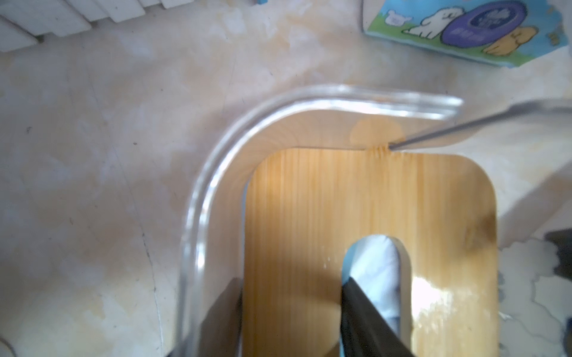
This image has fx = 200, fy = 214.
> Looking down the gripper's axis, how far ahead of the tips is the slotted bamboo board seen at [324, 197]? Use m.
Measured along the approach axis, the fingertips are short of the slotted bamboo board seen at [324, 197] by 0.008 m.
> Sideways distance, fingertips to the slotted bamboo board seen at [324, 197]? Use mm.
Seen from the wrist camera, the slotted bamboo board seen at [324, 197] is offset from the fingertips by 15 mm to the right.
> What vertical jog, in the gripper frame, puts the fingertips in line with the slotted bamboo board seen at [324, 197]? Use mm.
In the gripper's frame, the vertical correction needed to align with the slotted bamboo board seen at [324, 197] is 43 mm up.
